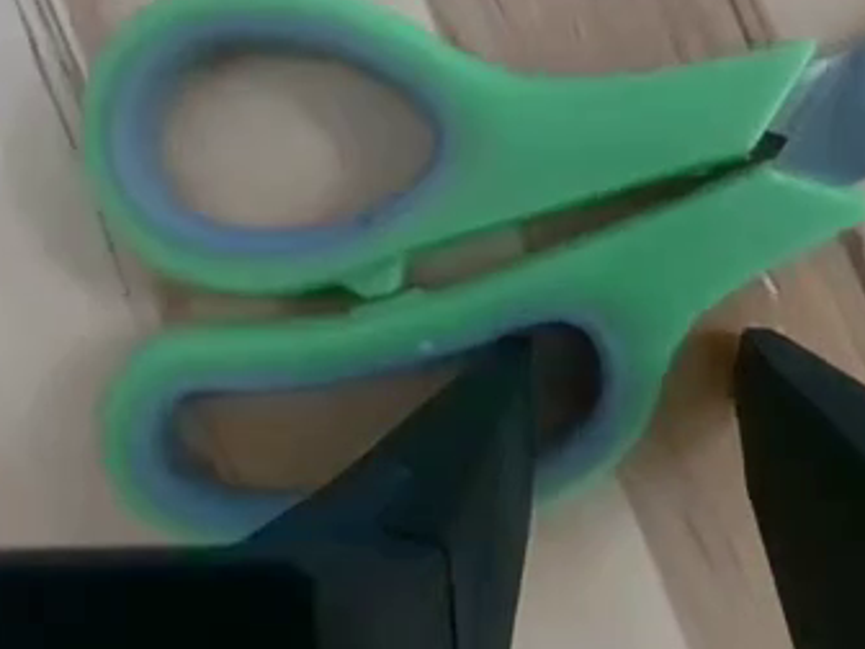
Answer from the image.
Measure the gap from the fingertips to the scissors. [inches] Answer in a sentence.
It's 1.5 inches.
